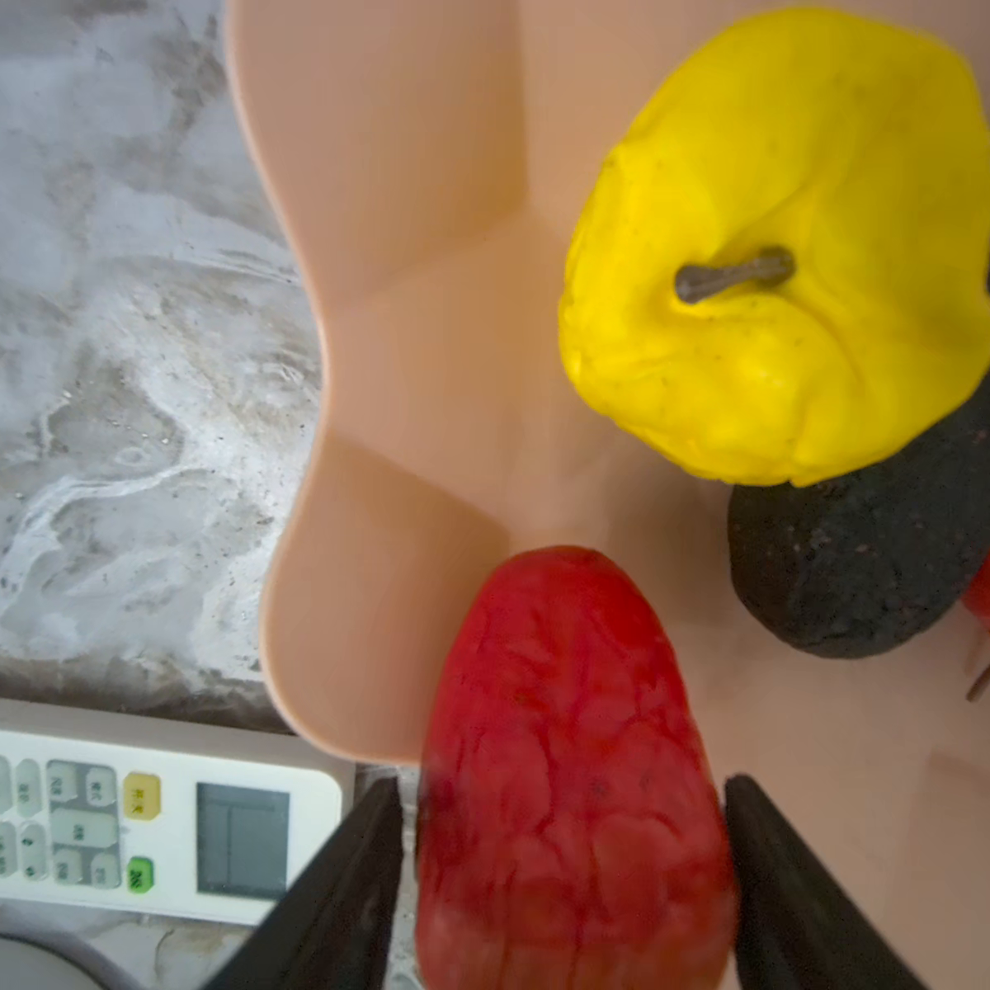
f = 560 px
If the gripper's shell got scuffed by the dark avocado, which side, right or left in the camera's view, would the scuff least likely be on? left
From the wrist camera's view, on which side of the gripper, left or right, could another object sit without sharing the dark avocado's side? left
